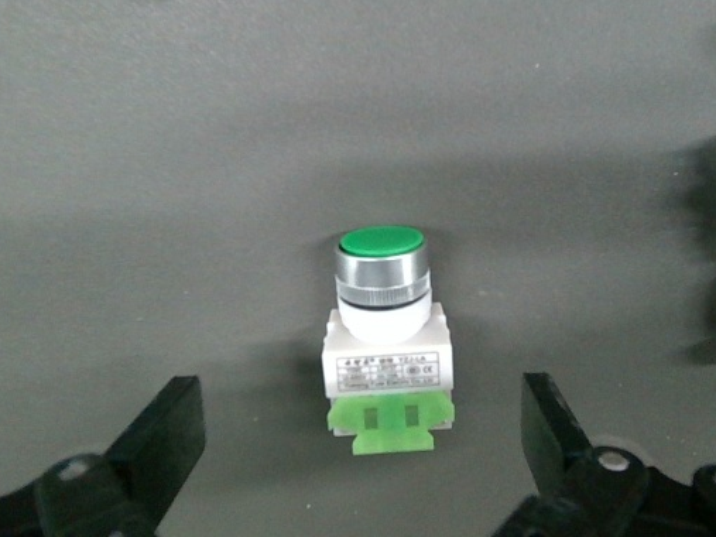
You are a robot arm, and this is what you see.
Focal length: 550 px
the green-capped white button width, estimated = 0.04 m
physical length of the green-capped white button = 0.07 m
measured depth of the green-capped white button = 0.15 m
